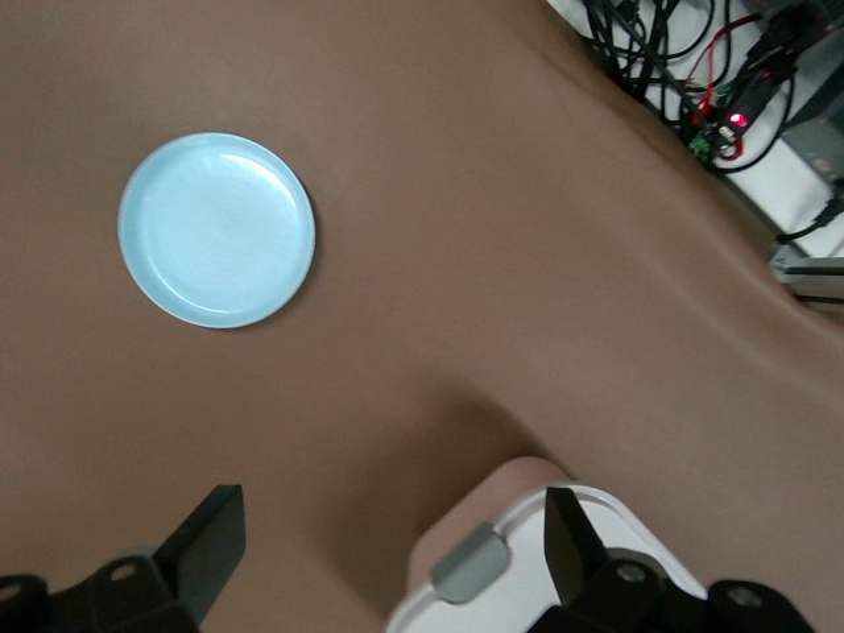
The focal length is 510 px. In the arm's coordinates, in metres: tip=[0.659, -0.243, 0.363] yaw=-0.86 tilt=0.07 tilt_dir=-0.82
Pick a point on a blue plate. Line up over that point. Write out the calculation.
Blue plate: at (216, 227)
Where the gripper would land: (391, 353)
Error right in the image ≈ -0.167 m
Error up in the image ≈ 0.131 m
Image right, in the arm's axes = (cos(yaw), sin(yaw)) = (cos(-0.86), sin(-0.86)) = (0.652, -0.758)
Image up, in the arm's axes = (-sin(yaw), cos(yaw)) = (0.758, 0.652)
Move = error right · image right + error up · image up = -0.167 · (0.652, -0.758) + 0.131 · (0.758, 0.652) = (-0.010, 0.212) m
Target = tip + move = (0.659, -0.243) + (-0.010, 0.212) = (0.649, -0.031) m
Length of the move = √((-0.010)² + 0.212²) = 0.212 m
Lined up to begin with (within 0.02 m)? 0.212 ≥ 0.02, so no
